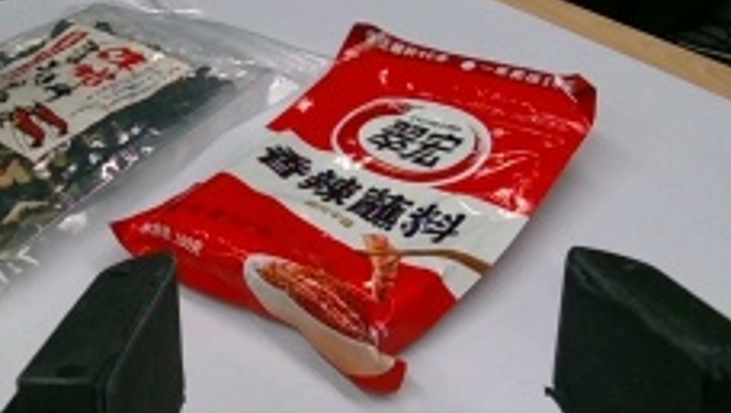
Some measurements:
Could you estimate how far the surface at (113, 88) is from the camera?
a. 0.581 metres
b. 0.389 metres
b
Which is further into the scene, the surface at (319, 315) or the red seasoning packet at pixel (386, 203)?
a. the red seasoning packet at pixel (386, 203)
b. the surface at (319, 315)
a
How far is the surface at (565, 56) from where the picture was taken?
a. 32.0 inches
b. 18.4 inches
b
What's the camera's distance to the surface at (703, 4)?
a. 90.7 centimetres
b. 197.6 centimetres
b
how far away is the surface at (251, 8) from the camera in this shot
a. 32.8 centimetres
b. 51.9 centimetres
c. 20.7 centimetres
b
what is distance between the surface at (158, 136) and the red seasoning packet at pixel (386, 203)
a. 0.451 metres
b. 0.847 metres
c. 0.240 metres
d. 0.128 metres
d
